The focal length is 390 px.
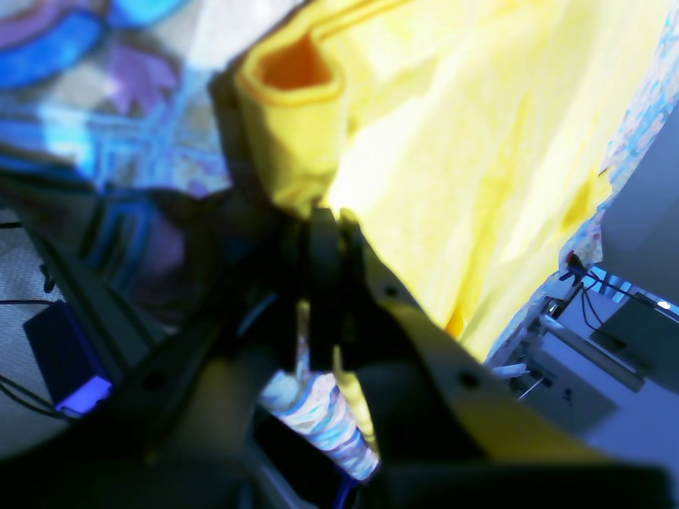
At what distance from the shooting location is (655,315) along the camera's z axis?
1.351m

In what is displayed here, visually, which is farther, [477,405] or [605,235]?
[605,235]

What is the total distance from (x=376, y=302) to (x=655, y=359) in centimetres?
191.6

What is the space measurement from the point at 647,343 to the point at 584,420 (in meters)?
1.038

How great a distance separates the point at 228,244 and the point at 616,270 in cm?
123.1

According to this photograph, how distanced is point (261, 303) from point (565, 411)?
2761 mm

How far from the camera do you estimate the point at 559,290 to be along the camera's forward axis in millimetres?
1177

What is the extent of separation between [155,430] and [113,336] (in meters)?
0.369

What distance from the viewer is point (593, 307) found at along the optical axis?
1737mm

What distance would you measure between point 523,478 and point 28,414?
50.79 inches

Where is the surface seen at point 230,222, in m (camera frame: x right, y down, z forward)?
(-0.031, -0.009, 0.108)

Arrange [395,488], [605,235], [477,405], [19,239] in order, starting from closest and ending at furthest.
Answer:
1. [395,488]
2. [477,405]
3. [19,239]
4. [605,235]

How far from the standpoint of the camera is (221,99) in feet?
0.311

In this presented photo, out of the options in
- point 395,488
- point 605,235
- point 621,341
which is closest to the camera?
point 395,488

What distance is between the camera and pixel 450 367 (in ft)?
0.216

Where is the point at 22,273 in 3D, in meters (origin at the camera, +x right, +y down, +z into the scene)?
(-0.667, 0.041, 0.771)

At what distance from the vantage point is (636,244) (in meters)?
0.966

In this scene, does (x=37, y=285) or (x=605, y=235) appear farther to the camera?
(x=605, y=235)

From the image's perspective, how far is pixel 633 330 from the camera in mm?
1504

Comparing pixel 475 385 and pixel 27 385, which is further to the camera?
pixel 27 385

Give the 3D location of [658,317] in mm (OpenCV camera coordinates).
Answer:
(1079, 215, 1344)

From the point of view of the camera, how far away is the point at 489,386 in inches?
2.50

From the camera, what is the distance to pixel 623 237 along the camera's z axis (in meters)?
0.982
